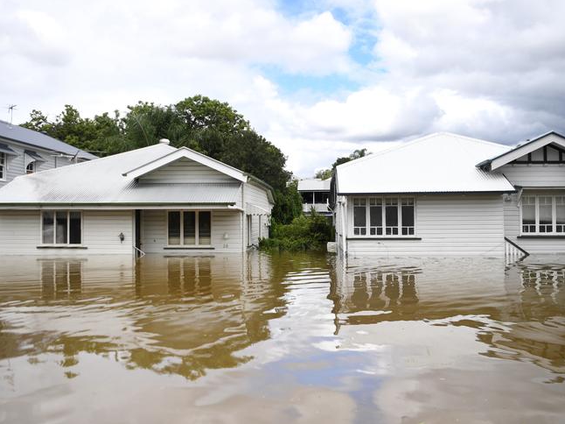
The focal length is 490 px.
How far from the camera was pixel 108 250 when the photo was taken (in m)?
21.2

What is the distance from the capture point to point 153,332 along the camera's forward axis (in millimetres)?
7959

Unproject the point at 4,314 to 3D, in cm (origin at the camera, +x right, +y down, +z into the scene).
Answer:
(-531, 195, 942)

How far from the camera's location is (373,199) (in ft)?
64.7

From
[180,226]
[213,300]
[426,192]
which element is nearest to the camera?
[213,300]

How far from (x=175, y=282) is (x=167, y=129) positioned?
91.6ft

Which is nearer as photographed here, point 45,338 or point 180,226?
point 45,338

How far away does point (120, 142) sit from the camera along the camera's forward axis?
126 ft

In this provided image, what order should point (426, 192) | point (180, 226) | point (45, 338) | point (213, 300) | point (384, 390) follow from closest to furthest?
point (384, 390) < point (45, 338) < point (213, 300) < point (426, 192) < point (180, 226)

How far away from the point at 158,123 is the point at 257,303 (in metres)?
31.4

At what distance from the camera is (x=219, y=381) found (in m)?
5.82

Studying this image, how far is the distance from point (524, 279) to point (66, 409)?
39.4ft

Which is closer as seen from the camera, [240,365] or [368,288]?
[240,365]

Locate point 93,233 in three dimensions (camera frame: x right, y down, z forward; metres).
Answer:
(-8.26, 0.94, 21.47)

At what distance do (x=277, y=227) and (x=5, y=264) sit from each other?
55.4 ft

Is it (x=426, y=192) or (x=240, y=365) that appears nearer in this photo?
(x=240, y=365)

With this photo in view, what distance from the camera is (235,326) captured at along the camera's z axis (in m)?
8.31

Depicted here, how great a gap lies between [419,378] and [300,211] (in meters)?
35.4

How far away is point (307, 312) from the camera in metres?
9.39

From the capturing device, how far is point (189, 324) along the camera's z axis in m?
8.47

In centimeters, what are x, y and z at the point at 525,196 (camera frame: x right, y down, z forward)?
(991, -62, 2004)

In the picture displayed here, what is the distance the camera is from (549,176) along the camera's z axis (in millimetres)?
19558

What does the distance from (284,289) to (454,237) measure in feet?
32.9
